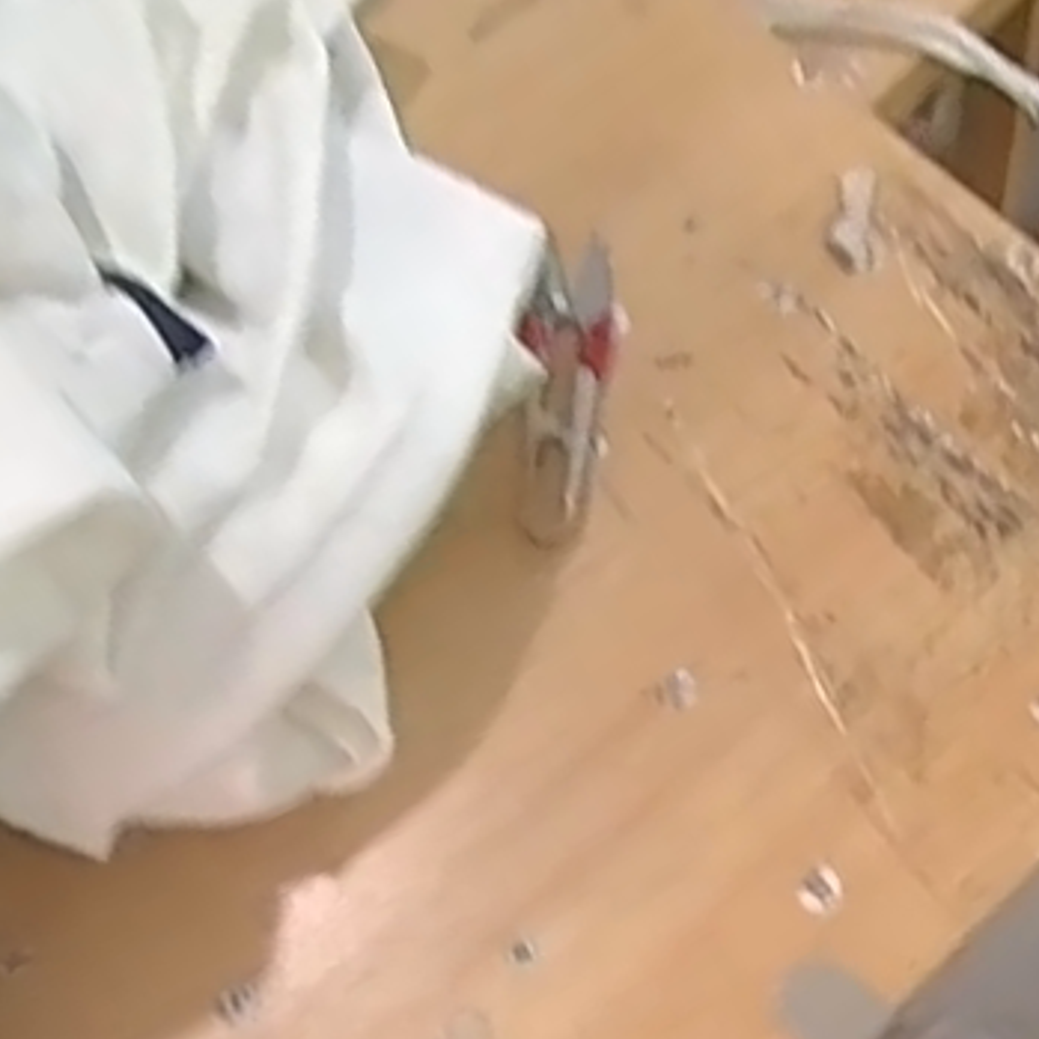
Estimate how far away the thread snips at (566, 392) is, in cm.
48.3
